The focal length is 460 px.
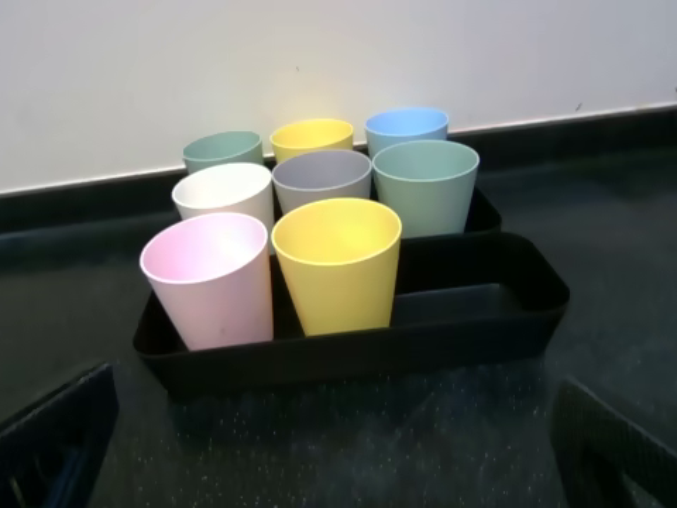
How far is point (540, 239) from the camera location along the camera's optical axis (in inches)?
15.44

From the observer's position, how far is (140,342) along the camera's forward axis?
0.269 metres

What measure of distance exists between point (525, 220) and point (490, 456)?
24.3 centimetres

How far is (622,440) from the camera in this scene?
2.75 inches

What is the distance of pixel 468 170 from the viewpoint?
33.4cm

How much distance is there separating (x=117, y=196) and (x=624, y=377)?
464mm

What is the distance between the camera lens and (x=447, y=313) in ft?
1.056

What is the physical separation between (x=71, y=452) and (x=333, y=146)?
0.325 m

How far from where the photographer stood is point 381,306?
26.6 cm

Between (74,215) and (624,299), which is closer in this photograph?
(624,299)

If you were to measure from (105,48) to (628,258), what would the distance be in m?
0.479

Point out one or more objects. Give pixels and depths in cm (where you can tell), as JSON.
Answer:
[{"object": "yellow cup", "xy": [337, 261]}, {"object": "pink cup", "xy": [210, 282], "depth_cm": 23.7}]

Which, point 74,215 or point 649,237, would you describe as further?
point 74,215

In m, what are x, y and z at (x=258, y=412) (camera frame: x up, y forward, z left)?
(-0.094, 0.267, 0.047)

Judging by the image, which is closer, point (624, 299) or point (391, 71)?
point (624, 299)

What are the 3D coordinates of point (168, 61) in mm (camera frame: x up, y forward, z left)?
(181, 419, 160)

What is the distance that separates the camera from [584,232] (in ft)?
1.300

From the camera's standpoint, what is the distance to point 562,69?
463 mm
